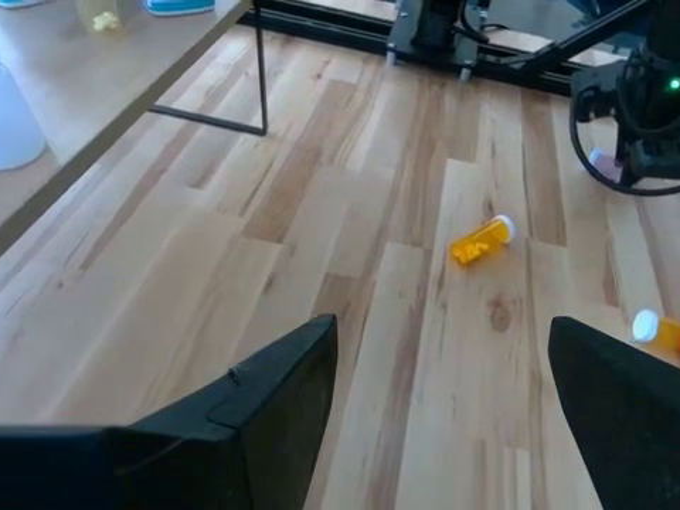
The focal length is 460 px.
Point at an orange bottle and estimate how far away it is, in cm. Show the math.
Pixel: (495, 234)
Edges: (455, 258), (513, 222)
Size in the image = √((513 − 455)² + (258 − 222)²) = 68 px
Physical size ≈ 6.6 cm
Distance = focal length × physical size / size in the image = 460 × 6.6 / 68 = 44.6 cm
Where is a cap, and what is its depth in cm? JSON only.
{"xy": [645, 325], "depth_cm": 38.8}
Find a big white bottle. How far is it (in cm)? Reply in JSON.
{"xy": [0, 139], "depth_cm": 20.9}
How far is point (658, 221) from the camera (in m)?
0.502
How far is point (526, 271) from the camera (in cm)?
42.6
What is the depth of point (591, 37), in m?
0.590
